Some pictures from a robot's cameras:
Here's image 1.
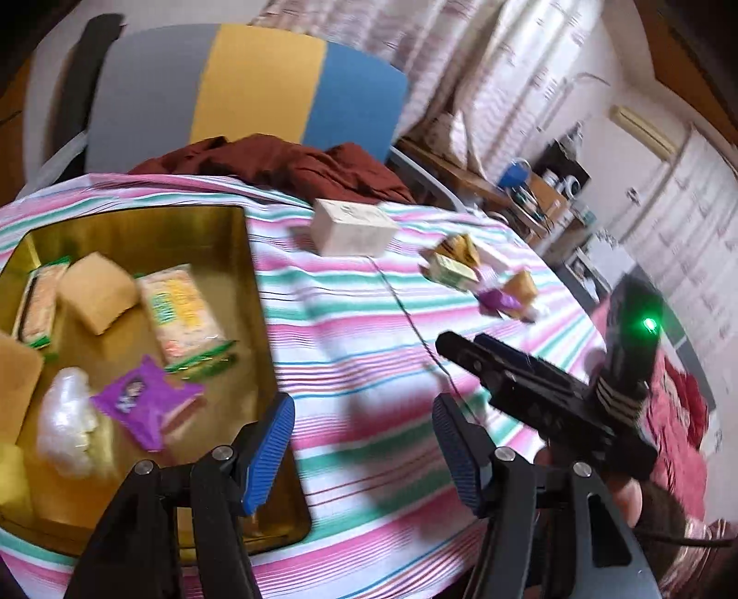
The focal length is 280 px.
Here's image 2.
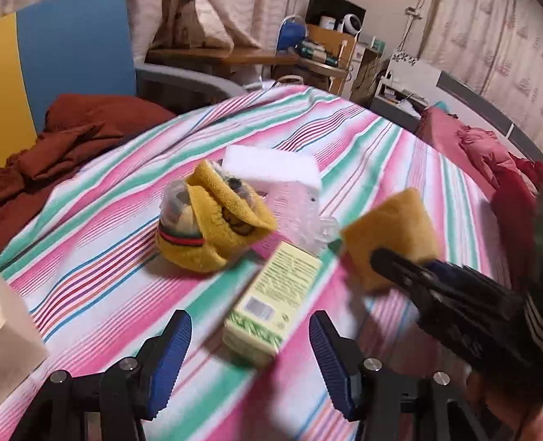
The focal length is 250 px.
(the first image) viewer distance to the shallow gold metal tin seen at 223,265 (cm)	25.9
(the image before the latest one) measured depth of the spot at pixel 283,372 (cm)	21.2
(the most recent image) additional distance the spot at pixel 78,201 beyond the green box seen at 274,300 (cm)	4.6
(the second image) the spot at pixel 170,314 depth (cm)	13.8
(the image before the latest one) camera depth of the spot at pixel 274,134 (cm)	74.4
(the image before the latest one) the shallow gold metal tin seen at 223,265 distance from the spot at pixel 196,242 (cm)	4.2
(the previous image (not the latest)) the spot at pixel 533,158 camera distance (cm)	178.0
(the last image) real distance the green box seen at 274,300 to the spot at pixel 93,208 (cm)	17.4
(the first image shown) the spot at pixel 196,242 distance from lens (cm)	25.2
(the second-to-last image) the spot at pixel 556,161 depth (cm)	176.0
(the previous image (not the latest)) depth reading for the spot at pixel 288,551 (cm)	12.9
